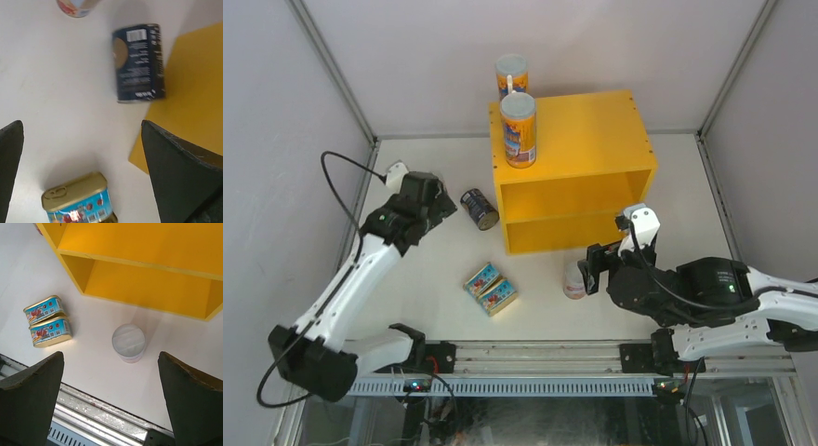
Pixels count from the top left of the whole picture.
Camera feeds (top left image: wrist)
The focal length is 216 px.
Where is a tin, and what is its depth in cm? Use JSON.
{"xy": [78, 201], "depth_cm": 30.0}
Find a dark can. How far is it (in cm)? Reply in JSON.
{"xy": [139, 63], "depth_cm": 29.6}
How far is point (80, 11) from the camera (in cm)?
31.0
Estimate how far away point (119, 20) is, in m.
0.36
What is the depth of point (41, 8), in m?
0.33
